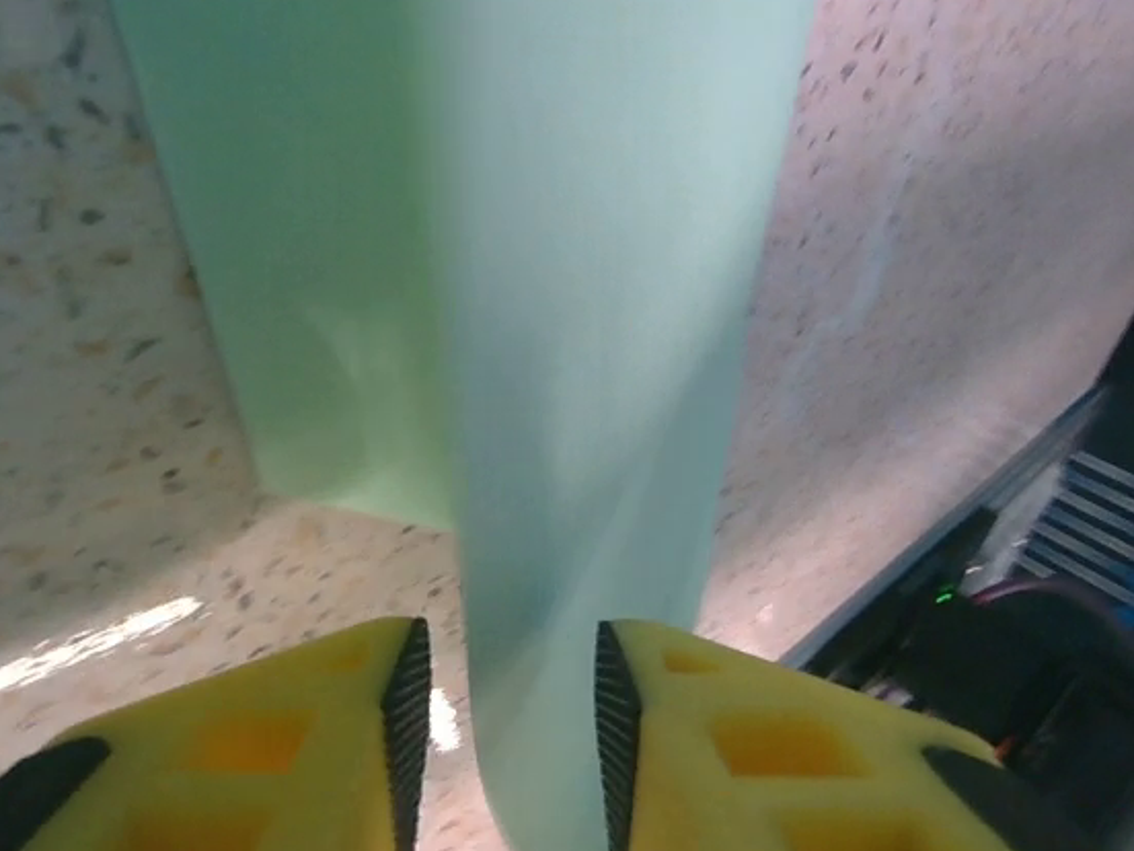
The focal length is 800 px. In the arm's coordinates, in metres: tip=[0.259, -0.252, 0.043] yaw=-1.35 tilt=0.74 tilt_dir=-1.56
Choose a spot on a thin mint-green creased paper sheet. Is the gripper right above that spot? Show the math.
Thin mint-green creased paper sheet: pixel (485, 101)
Spot straight below the gripper: (360, 507)
Error right in the image: about 0.021 m
Error up in the image: about 0.054 m
Image right, in the arm's axes = (cos(yaw), sin(yaw)) = (cos(-1.35), sin(-1.35)) = (0.219, -0.976)
Image up, in the arm's axes = (-sin(yaw), cos(yaw)) = (0.976, 0.219)
Move = error right * image right + error up * image up = 0.021 * (0.219, -0.976) + 0.054 * (0.976, 0.219) = (0.057, -0.009) m
Target = tip + move = (0.259, -0.252) + (0.057, -0.009) = (0.316, -0.261) m
Distance to move = sqrt(0.057^2 + (-0.009)^2) = 0.058 m
Lined up (within 0.02 m)? 0.058 >= 0.02, so no
